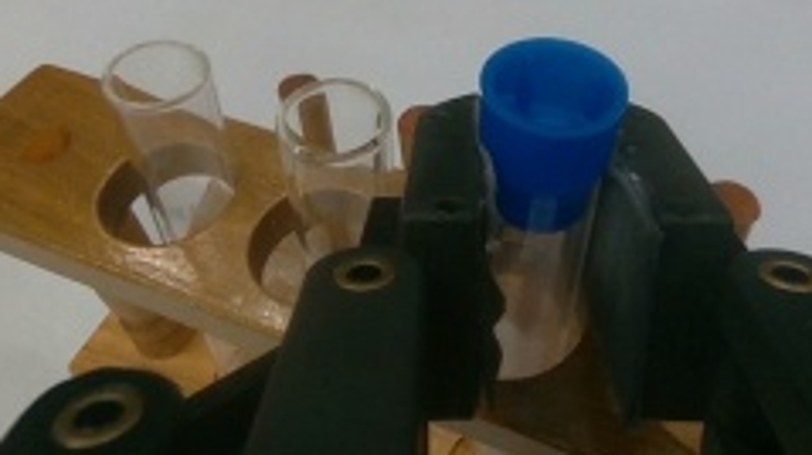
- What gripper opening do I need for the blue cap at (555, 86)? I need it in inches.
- 0.5 inches
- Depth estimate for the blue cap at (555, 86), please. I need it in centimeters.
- 7.2 centimeters
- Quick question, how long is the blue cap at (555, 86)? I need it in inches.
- 0.7 inches
